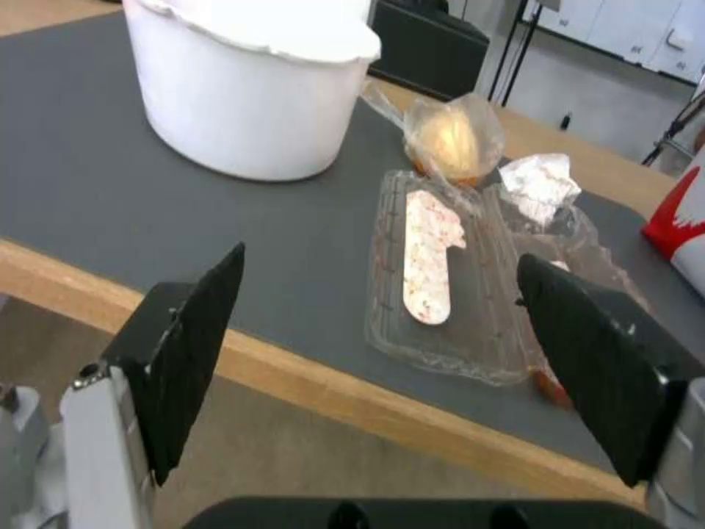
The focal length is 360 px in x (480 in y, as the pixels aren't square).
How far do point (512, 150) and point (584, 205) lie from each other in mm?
130

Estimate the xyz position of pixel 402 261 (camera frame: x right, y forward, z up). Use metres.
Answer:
(0.040, 0.286, 0.003)

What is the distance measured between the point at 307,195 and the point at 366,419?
0.161 metres

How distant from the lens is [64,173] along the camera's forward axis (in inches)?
9.64

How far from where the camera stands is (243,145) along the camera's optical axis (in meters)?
0.275

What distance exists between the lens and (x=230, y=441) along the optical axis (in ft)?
3.186

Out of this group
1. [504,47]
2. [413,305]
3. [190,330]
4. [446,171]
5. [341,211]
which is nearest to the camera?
[190,330]

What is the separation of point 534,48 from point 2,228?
340.2cm

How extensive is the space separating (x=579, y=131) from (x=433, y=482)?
3002 millimetres

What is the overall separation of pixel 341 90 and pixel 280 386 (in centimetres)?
18.1

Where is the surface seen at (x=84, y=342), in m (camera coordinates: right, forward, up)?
(-0.787, 1.037, -0.168)

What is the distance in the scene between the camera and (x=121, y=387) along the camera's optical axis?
7.1 centimetres

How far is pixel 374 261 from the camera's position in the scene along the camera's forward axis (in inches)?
10.91

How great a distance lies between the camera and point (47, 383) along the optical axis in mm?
934

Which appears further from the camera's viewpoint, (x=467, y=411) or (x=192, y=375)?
(x=467, y=411)

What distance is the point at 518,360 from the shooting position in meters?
0.251

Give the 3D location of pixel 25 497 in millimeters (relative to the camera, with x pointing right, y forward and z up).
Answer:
(-61, 66, -32)

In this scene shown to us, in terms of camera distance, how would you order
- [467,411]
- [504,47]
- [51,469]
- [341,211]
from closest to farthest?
1. [51,469]
2. [467,411]
3. [341,211]
4. [504,47]

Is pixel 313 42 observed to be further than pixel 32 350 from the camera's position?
No

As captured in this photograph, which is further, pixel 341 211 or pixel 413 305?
pixel 341 211

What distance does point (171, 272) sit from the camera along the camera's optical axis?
217mm

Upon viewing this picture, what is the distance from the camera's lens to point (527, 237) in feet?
1.199

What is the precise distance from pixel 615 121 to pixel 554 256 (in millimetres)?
3489
